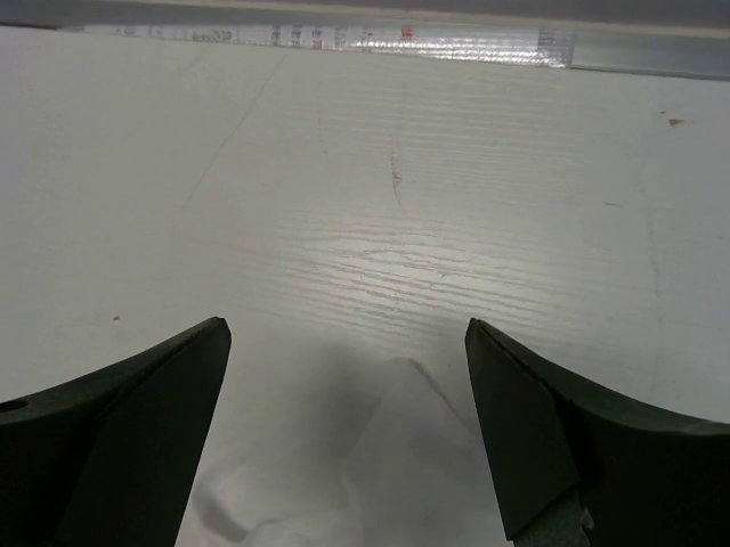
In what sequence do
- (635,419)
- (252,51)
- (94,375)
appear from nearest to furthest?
(635,419)
(94,375)
(252,51)

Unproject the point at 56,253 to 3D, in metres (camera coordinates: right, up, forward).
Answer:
(-0.182, 0.016, 0.261)

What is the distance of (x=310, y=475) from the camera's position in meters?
0.221

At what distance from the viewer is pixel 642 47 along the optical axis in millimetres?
211

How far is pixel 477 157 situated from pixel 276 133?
10.7cm

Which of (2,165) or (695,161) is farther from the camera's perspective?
(2,165)

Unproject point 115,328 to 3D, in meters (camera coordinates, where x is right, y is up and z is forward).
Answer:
(-0.140, -0.027, 0.249)

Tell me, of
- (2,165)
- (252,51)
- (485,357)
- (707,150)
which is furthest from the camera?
(2,165)

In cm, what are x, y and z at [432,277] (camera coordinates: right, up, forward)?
(3.3, 0.1, 22.0)

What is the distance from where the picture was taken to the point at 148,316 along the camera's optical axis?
24.6 cm

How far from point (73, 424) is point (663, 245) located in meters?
0.228

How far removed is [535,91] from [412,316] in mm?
126

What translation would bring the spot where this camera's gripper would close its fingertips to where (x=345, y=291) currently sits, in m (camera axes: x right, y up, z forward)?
(-0.004, 0.011, 0.078)

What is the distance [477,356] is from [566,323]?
0.091 metres

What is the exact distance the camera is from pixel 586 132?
0.212 m

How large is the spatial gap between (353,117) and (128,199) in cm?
13.7

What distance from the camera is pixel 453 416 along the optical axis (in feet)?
0.695

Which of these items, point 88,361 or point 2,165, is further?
point 2,165

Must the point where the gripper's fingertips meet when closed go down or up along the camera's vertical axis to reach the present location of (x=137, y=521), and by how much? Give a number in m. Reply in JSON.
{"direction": "down", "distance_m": 0.033}

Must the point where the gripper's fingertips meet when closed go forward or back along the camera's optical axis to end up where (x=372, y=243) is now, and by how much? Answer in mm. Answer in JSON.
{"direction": "forward", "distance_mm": 78}

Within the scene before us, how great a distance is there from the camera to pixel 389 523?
0.696 ft

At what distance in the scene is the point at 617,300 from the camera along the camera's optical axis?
20.3 cm

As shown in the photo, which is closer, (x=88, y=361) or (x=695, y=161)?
(x=695, y=161)

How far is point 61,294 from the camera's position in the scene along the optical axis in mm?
258

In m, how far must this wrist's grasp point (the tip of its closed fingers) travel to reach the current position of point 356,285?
0.078

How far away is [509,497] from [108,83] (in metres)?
0.297

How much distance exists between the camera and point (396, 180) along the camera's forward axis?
0.227m
